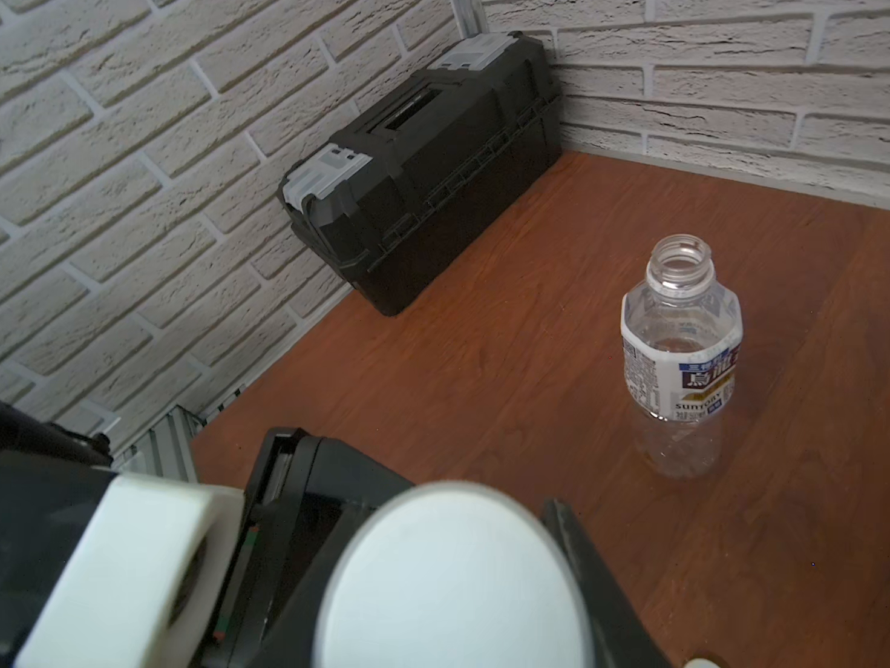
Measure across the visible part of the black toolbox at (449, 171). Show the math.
True size ~ 23.9 cm
Opposite edges: (380, 100), (495, 218)
Size in pixels = sqrt((495 - 380)**2 + (218 - 100)**2) = 165 px
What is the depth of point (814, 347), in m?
0.364
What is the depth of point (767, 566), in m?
0.283
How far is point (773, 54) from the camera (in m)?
0.415
